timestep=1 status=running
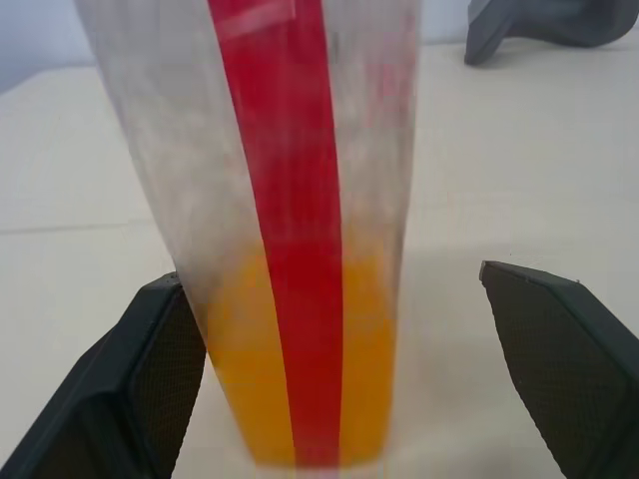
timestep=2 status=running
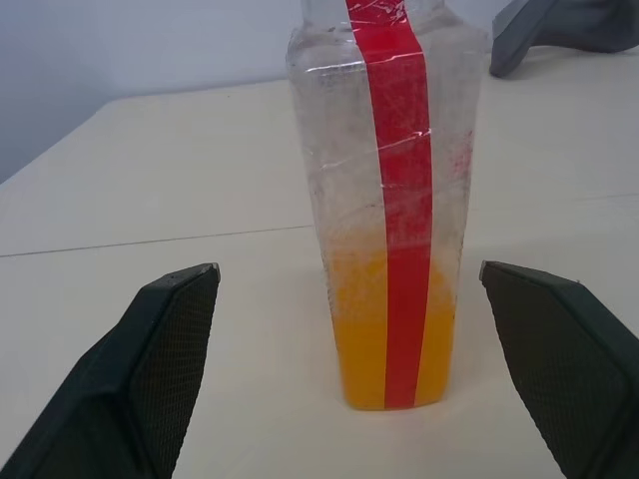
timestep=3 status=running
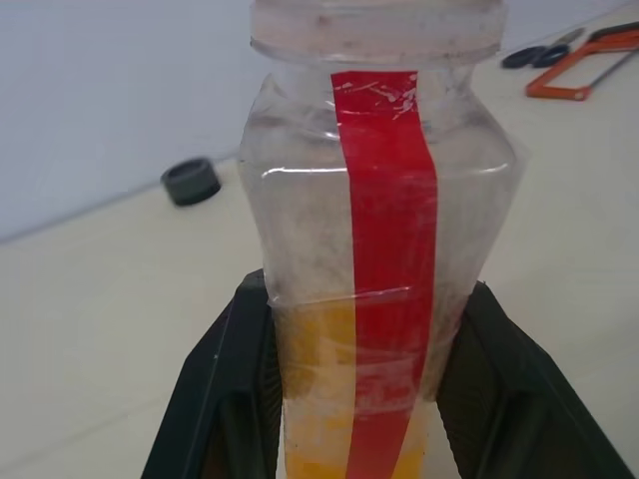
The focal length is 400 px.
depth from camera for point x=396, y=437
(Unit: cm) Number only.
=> 7.4
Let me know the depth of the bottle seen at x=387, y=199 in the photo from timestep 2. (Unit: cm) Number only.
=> 11.0
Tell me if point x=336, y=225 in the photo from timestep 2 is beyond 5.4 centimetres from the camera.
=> Yes.
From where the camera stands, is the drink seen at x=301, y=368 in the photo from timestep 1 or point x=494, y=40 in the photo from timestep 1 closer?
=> drink seen at x=301, y=368 in the photo from timestep 1
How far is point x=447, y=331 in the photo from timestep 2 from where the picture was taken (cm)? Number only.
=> 13.9
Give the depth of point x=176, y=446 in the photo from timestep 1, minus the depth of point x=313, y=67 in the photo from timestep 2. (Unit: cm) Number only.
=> -2.4
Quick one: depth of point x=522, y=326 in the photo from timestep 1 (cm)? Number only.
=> 8.1
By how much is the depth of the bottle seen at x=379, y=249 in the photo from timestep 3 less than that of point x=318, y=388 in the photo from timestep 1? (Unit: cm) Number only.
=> 2.2
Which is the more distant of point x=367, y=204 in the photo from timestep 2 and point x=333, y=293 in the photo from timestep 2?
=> point x=333, y=293 in the photo from timestep 2
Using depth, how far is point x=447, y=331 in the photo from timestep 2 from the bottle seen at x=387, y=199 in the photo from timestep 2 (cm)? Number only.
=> 5.9
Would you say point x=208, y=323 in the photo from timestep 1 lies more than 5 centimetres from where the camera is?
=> Yes.
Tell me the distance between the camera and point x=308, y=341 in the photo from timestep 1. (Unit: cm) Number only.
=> 7.5
